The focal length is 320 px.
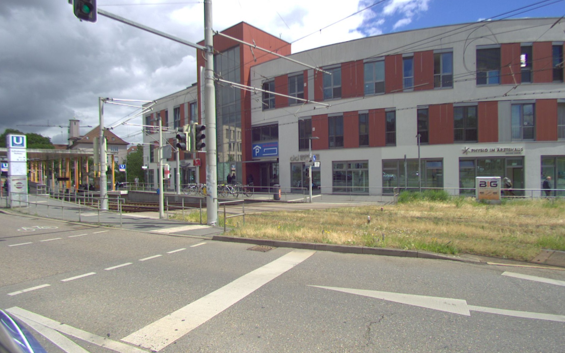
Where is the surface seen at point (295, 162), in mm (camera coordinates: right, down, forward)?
(1132, -1203, 28680)

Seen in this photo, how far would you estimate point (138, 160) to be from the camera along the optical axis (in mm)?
66351

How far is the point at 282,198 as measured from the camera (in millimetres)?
23963

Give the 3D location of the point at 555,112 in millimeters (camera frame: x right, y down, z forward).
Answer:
(19116, -4390, 22835)

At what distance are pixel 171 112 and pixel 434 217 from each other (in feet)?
122

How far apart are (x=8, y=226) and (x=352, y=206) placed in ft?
49.6

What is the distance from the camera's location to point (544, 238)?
7385 millimetres

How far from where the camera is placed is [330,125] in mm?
26975

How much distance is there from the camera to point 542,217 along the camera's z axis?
11493mm

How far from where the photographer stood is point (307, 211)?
48.9ft

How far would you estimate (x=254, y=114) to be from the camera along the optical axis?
3151cm

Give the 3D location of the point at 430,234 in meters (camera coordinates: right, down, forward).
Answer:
(3.92, 1.51, 8.59)

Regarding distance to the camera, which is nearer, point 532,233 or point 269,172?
point 532,233

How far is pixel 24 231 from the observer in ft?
33.2

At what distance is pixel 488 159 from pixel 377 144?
25.4 ft

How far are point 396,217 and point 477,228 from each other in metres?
3.44

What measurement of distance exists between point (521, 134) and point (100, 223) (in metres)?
26.7

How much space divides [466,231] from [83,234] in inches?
424

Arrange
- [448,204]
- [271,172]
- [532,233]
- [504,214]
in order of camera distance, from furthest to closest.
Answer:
[271,172], [448,204], [504,214], [532,233]

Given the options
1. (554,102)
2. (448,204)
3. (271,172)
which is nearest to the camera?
(448,204)

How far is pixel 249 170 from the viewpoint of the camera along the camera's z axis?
103 feet

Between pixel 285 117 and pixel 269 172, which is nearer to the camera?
pixel 285 117

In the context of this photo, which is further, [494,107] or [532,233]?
[494,107]
